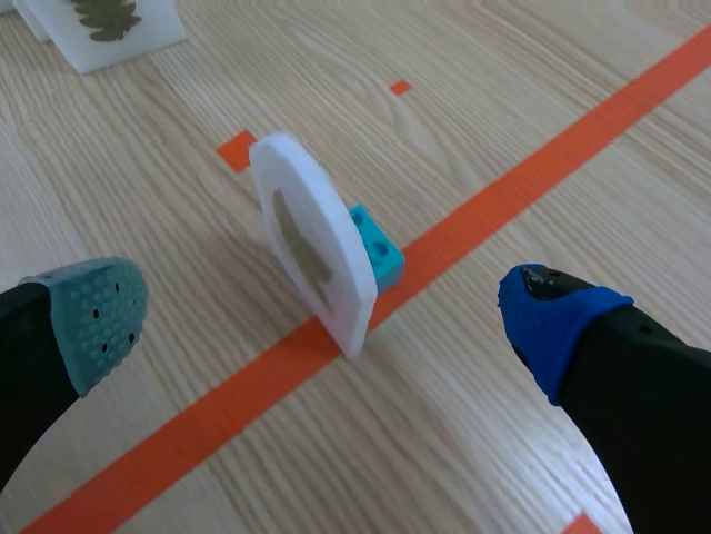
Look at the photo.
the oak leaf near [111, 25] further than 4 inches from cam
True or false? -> True.
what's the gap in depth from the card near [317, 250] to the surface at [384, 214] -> 3.0 inches.
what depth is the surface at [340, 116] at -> 8.9 inches.
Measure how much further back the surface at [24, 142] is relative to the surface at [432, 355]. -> 1.9 inches.
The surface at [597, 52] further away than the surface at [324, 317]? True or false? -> True.
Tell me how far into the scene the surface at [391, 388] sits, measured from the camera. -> 6.6 inches.
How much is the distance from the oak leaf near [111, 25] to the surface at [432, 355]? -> 9.2 inches.
